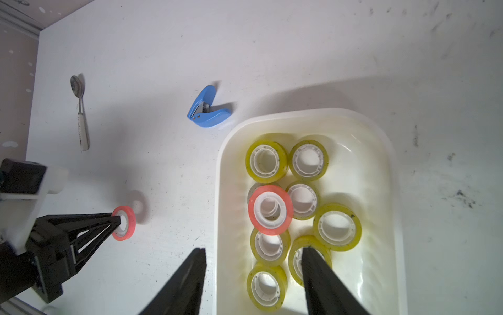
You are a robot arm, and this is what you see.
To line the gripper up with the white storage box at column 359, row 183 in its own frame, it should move 12.0 centimeters right and 2.6 centimeters down.
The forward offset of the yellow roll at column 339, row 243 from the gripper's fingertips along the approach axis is 6.7 centimeters.
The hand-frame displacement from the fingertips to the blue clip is 6.6 centimeters left, 1.9 centimeters up and 18.7 centimeters forward.
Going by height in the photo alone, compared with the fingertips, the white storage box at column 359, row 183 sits higher.
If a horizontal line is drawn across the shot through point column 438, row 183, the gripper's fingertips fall below it.
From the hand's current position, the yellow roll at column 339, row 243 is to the right.
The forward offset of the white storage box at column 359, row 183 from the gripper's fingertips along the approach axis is 10.3 centimeters.
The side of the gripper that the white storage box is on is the right.
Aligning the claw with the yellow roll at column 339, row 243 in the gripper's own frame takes 9.3 centimeters right and 7.3 centimeters down.
